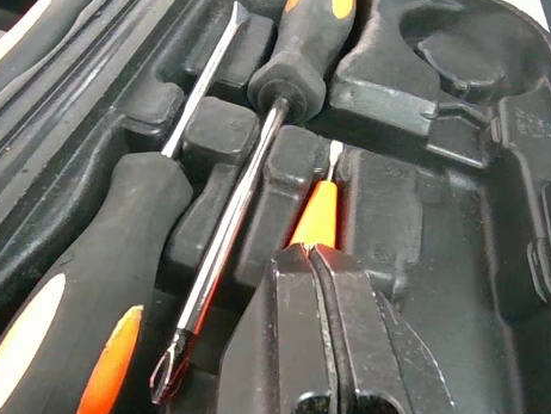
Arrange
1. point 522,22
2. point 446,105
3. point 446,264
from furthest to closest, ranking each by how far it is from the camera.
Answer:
1. point 522,22
2. point 446,105
3. point 446,264

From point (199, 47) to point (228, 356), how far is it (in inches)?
4.39

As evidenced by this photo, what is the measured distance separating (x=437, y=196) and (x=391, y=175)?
3.1 centimetres

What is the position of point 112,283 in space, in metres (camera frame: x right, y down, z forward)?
(-0.031, 0.014, 0.087)

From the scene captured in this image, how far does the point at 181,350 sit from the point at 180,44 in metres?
0.096

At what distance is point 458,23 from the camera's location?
196mm

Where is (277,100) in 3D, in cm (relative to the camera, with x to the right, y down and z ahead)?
(0.0, -3.1, 13.9)

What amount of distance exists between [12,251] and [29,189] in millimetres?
13

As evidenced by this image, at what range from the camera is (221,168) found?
0.119m

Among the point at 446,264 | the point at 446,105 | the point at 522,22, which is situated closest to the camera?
the point at 446,264

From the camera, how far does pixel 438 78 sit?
0.159 meters

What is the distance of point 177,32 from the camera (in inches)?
5.70

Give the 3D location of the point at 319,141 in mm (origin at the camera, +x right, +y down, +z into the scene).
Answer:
(12, -17, 128)

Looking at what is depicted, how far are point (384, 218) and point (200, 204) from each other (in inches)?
1.74

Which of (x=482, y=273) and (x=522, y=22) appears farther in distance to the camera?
(x=522, y=22)

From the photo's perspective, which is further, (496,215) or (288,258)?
(496,215)

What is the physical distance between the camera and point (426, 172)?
15.3cm

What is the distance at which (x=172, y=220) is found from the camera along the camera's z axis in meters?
0.106

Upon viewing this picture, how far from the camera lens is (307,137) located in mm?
127

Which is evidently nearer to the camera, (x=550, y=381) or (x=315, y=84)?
(x=550, y=381)

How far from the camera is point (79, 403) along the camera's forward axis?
0.073m

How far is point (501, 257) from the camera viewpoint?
0.133 m

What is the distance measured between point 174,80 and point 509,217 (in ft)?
0.349
